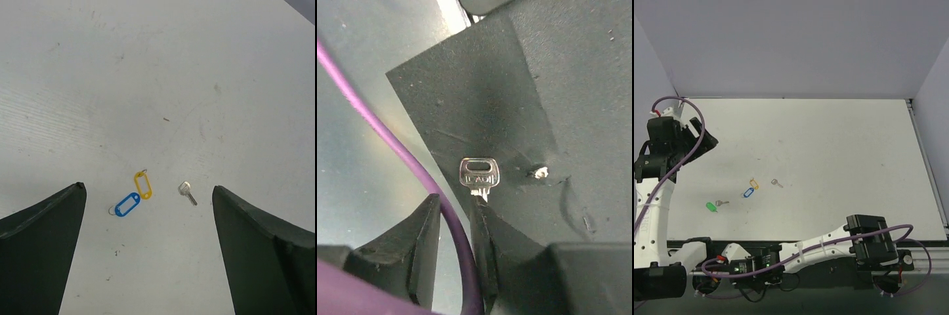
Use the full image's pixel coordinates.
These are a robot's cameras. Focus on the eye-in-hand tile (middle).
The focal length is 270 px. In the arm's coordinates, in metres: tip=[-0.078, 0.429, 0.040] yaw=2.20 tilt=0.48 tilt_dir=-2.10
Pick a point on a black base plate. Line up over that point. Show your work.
Black base plate: pixel (586, 83)
Where the gripper would land: (466, 172)
Gap right in the image ≈ 0.064 m
Gap up in the image ≈ 0.059 m
Image right, in the arm's axes = (cos(yaw), sin(yaw)) = (cos(2.20), sin(2.20)) = (-0.589, 0.808)
Image up, in the arm's axes = (-sin(yaw), cos(yaw)) = (-0.808, -0.589)
Move = gap right × image right + gap up × image up = 0.064 × (-0.589, 0.808) + 0.059 × (-0.808, -0.589) = (-0.085, 0.017) m
New position = tip + move = (-0.078, 0.429) + (-0.085, 0.017) = (-0.163, 0.446) m
Length of the move = √((-0.085)² + 0.017²) = 0.087 m
Already lined up (within 0.02 m)? 0.087 ≥ 0.02, so no
